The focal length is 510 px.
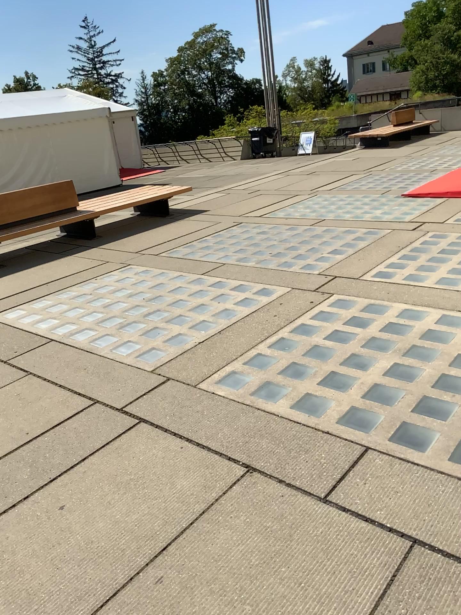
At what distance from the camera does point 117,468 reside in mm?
2387

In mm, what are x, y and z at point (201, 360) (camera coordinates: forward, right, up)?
(3348, -182, -391)

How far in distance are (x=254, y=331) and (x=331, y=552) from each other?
6.76 feet

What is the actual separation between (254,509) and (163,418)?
2.85 ft

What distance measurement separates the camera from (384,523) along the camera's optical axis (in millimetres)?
1890

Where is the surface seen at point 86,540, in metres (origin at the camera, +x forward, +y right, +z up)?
(1.99, -0.56, -0.93)

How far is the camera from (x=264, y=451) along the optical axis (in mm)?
2373

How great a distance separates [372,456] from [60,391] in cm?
192

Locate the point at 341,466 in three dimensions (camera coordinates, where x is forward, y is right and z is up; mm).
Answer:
(2209, 483, -715)

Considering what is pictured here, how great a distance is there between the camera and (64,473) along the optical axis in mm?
2396

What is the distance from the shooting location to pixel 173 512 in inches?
82.0

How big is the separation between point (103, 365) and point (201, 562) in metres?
1.84

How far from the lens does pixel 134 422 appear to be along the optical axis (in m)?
2.75

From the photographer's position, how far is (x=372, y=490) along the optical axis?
2.06 m

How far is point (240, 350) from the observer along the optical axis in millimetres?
3434

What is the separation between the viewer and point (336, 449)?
2320 millimetres

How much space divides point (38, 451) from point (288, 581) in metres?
1.47
